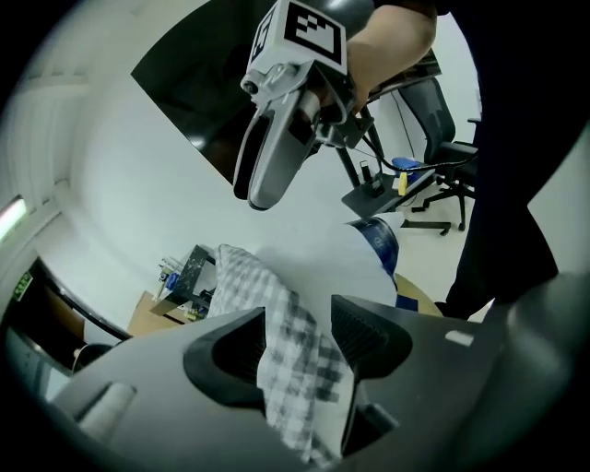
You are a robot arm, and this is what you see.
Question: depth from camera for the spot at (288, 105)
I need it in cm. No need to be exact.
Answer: 8 cm

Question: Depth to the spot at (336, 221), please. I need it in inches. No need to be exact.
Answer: 47 in

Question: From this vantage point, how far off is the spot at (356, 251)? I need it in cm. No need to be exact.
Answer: 19 cm

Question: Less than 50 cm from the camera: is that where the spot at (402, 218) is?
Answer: yes

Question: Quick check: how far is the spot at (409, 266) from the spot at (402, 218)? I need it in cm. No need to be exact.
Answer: 85 cm

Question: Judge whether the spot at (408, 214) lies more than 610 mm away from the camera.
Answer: yes

